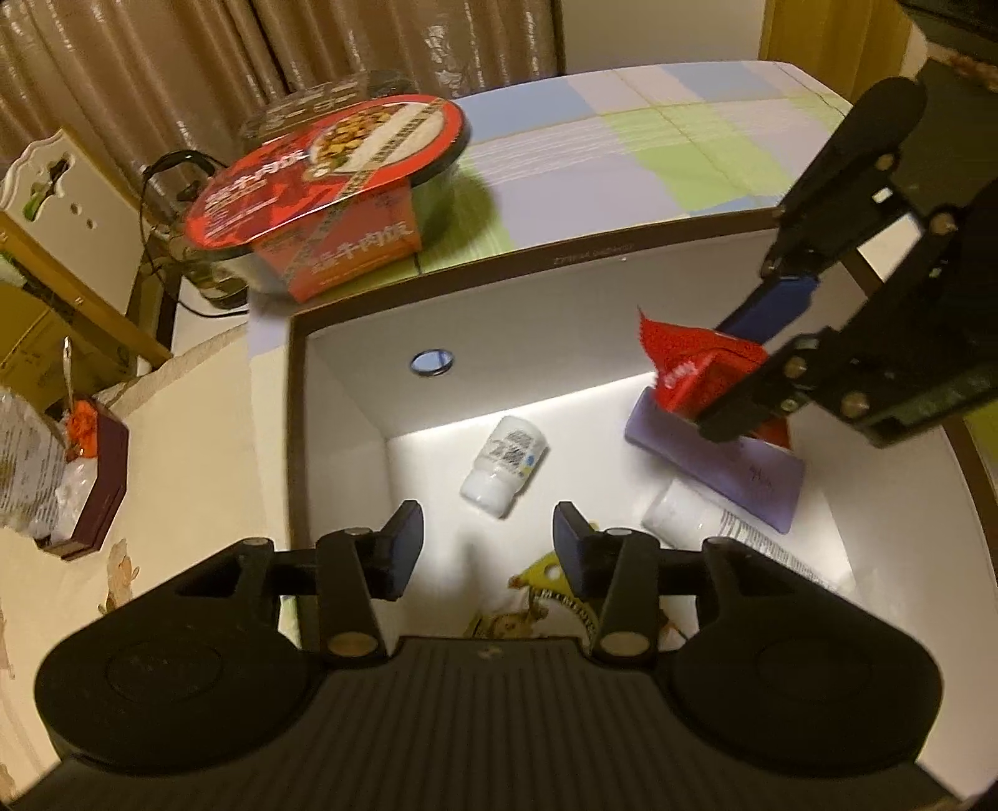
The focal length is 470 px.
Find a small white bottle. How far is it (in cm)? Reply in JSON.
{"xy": [505, 466], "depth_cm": 24.7}
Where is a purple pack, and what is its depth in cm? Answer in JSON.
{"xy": [741, 473], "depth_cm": 22.8}
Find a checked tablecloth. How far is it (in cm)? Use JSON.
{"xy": [625, 143], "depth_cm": 37.7}
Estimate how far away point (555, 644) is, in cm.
6.2
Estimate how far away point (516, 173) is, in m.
0.378
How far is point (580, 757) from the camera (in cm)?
4.2
